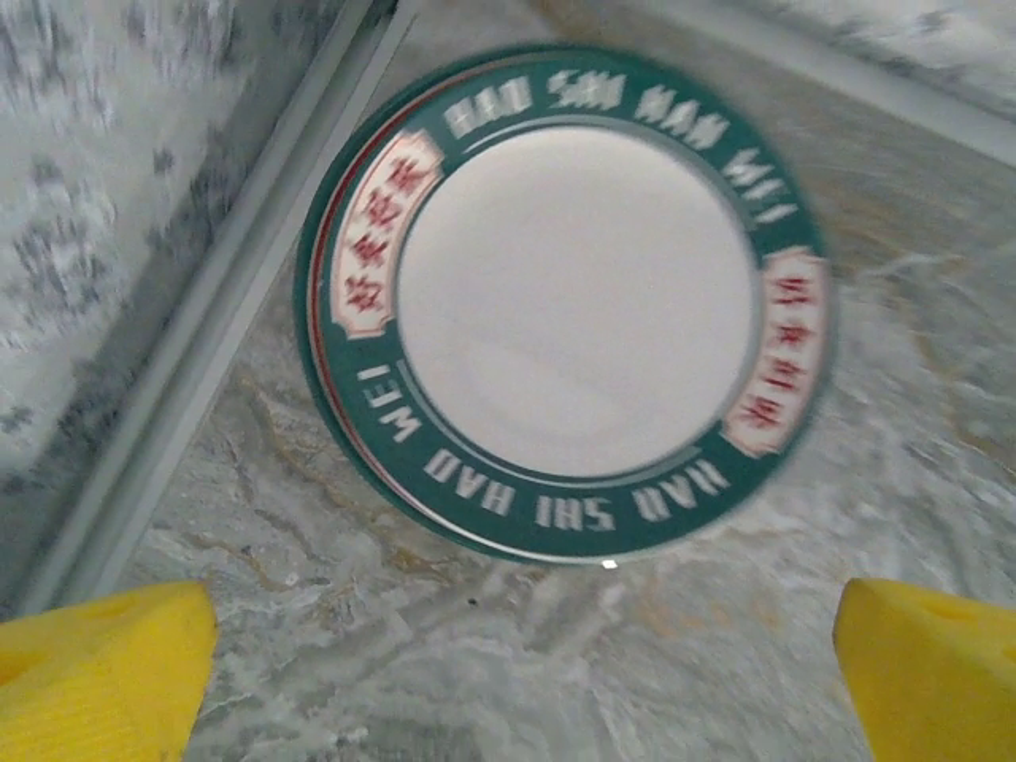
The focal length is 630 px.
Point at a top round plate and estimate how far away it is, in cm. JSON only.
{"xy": [565, 313], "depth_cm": 23.1}
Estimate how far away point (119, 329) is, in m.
0.272
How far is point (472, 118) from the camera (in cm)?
23.0
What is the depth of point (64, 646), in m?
0.071
